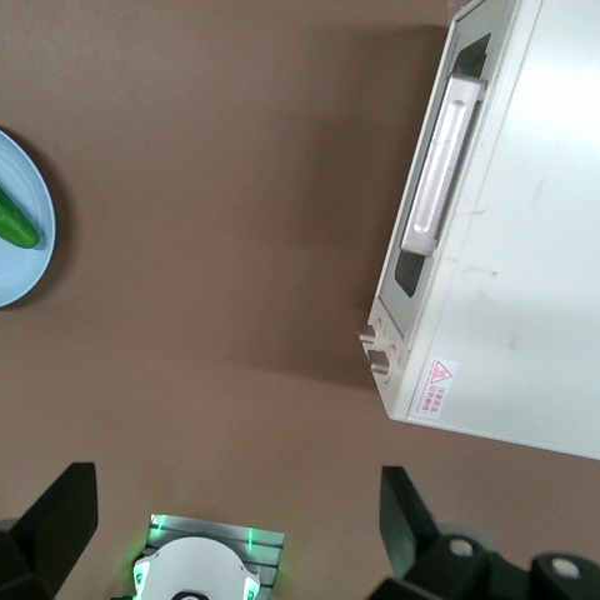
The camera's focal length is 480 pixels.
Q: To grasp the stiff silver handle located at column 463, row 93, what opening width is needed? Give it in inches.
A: About 1.0 inches across.
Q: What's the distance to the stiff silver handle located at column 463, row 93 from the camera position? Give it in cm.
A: 34.9 centimetres.
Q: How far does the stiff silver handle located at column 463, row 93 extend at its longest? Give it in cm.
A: Estimated 13.4 centimetres.
